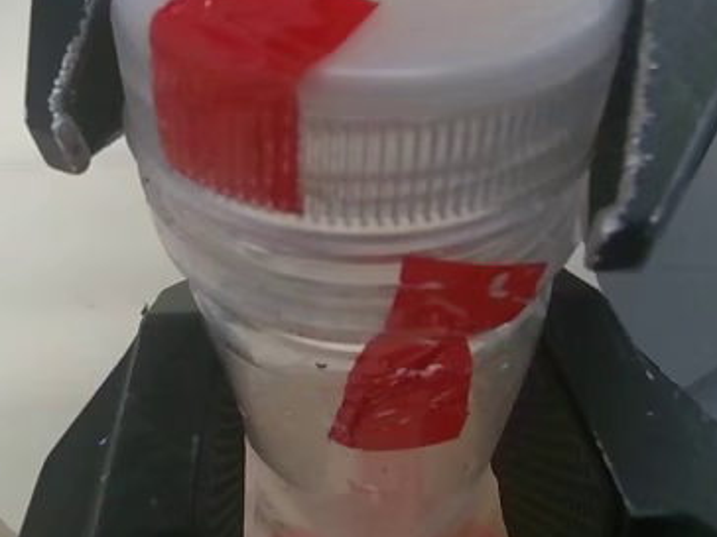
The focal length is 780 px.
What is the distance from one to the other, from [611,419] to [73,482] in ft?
0.137

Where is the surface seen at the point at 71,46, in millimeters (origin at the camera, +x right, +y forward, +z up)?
(-22, 58, 17)

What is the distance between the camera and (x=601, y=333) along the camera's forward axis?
6.9 cm

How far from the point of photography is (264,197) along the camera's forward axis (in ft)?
0.169

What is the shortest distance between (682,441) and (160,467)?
0.039m

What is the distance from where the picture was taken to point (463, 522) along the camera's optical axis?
0.089m

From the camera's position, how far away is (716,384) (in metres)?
0.457

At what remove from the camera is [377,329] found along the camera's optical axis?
58 mm

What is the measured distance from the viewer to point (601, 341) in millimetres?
69

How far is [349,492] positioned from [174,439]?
0.069ft

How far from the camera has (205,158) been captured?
0.052 meters

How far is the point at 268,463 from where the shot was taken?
7.5 cm

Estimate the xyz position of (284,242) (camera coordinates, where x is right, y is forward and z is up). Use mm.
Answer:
(-5, 53, 2)

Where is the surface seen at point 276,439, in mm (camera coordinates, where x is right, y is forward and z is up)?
(-7, 70, -15)

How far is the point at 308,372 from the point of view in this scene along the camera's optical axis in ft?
0.201
